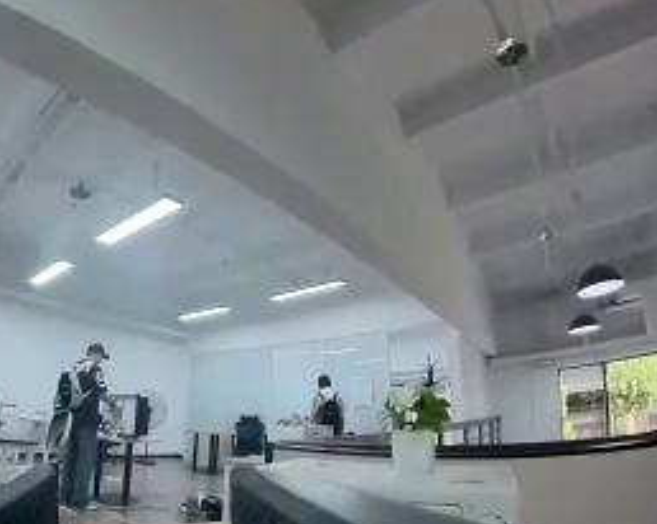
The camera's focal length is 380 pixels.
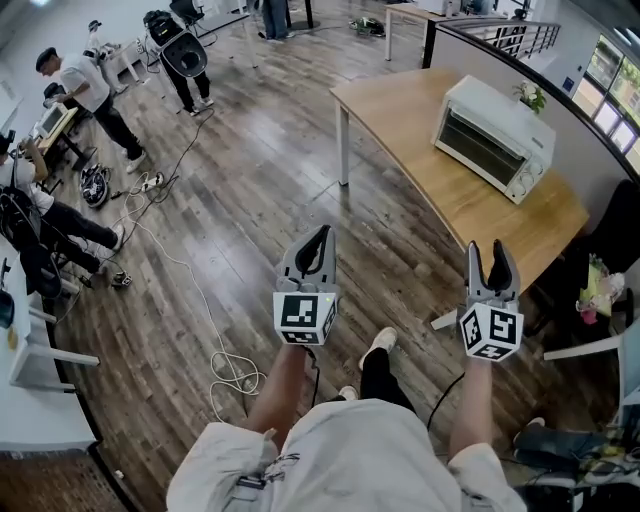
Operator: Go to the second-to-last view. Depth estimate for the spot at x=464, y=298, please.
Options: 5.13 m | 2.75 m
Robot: 5.13 m
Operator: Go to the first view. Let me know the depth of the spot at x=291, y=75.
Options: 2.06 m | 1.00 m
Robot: 2.06 m
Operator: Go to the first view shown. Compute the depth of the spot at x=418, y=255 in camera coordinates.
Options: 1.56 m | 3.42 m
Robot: 3.42 m
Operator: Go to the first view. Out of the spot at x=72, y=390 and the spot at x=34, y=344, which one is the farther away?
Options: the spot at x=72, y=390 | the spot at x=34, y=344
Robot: the spot at x=34, y=344
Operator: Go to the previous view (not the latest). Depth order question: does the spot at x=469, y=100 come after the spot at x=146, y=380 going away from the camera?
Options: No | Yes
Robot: No
